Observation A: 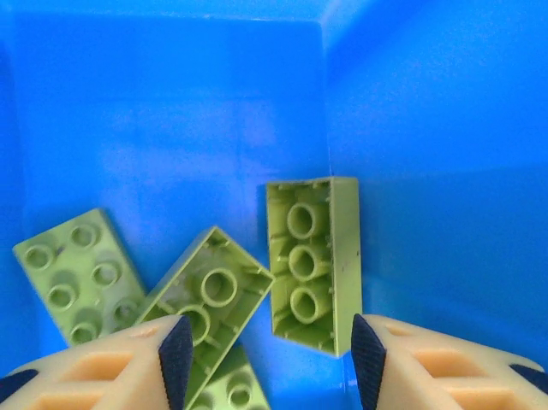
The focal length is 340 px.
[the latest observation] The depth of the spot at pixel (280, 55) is 147 mm.
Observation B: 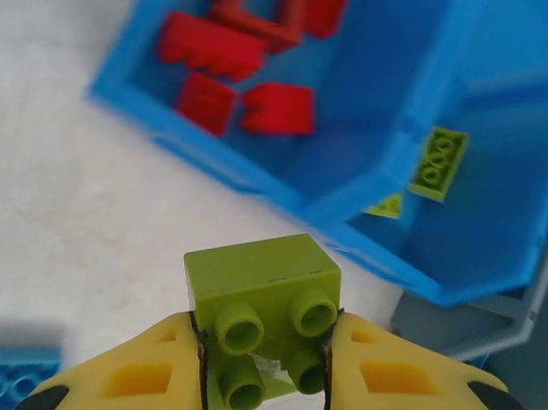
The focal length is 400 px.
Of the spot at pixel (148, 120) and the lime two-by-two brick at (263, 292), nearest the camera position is the lime two-by-two brick at (263, 292).
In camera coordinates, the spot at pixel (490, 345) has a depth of 288 mm.
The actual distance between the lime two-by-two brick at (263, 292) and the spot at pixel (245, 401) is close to 25 mm.
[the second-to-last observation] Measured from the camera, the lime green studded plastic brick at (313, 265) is 130 mm away.
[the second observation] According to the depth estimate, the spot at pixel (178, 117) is 214 mm from the camera.
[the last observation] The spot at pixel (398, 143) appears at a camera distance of 217 mm.
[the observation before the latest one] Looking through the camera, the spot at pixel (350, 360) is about 151 mm away.
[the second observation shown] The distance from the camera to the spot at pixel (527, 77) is 354 mm.
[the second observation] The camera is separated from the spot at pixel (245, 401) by 86 mm.
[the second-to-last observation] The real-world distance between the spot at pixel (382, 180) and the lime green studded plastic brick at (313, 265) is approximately 41 mm.
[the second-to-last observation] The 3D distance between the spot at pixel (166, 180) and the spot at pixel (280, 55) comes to 73 mm.
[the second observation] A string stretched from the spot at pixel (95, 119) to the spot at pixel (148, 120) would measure 59 mm.
